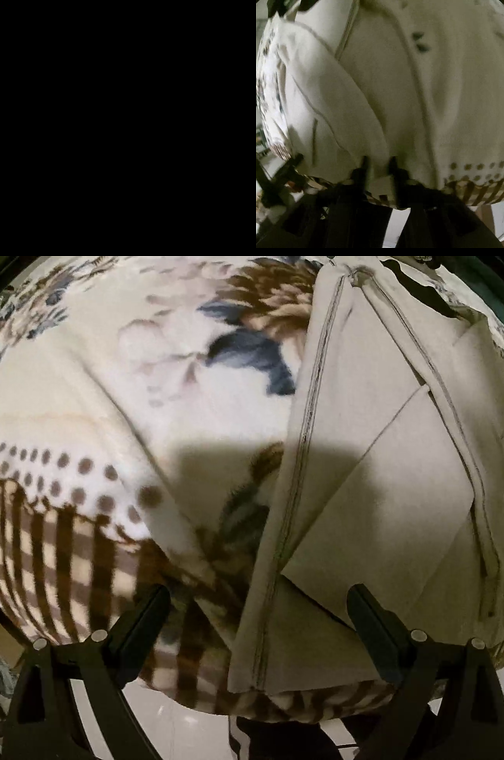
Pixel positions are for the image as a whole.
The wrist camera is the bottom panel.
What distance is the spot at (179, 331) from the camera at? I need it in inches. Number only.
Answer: 8.3
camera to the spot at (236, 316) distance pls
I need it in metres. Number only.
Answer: 0.212
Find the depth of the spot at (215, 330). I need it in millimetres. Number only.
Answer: 207
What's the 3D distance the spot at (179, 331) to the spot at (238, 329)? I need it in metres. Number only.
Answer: 0.069
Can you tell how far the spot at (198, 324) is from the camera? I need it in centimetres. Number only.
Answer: 21.2
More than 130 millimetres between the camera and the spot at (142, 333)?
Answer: Yes
